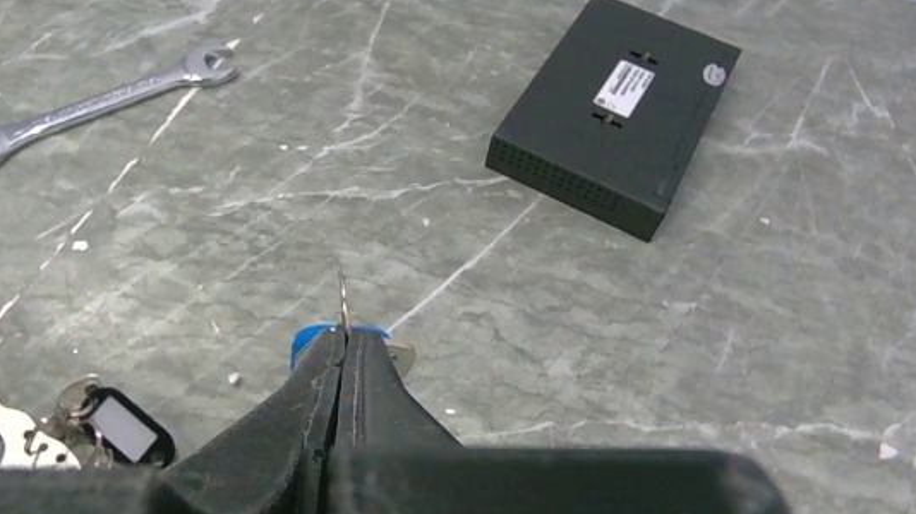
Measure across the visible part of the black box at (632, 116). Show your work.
Physical size ≈ 9.7 cm
Edges: (538, 73), (695, 146)
Apparent size = sqrt((695 - 538)^2 + (146 - 73)^2) = 173 px
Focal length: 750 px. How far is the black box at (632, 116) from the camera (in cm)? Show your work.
Depth = focal length * physical size / apparent size = 750 * 9.7 / 173 = 42.1 cm
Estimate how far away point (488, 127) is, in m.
0.44
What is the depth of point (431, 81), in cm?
46.4
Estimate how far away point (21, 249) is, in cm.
37.3
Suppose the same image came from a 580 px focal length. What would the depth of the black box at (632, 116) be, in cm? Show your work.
Depth = focal length * physical size / apparent size = 580 * 9.7 / 173 = 32.5 cm
